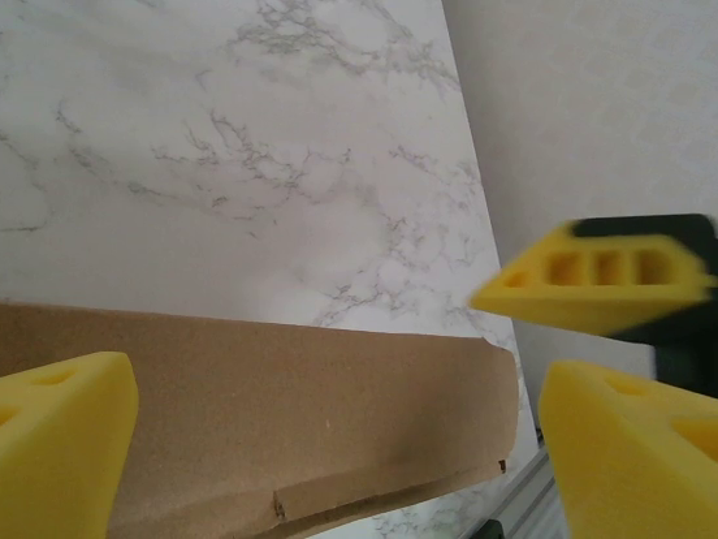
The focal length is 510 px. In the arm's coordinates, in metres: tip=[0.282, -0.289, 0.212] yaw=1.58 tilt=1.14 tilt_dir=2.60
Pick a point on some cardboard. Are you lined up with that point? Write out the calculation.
Cardboard: pixel (279, 431)
Where the gripper would land if lowered straight down: (212, 389)
Error right in the picture: about 0.021 m
Error up in the picture: about -0.010 m
Picture right, in the arm's axes = (cos(yaw), sin(yaw)) = (cos(1.58), sin(1.58)) = (-0.009, 1.000)
Picture up, in the arm's axes = (-sin(yaw), cos(yaw)) = (-1.000, -0.009)
Move = error right * picture right + error up * picture up = 0.021 * (-0.009, 1.000) + (-0.010) * (-1.000, -0.009) = (0.010, 0.021) m
Goal = tip + move = (0.282, -0.289) + (0.010, 0.021) = (0.292, -0.268) m
Distance to move = sqrt(0.010^2 + 0.021^2) = 0.023 m
Lined up (within 0.02 m)? 0.023 >= 0.02, so no
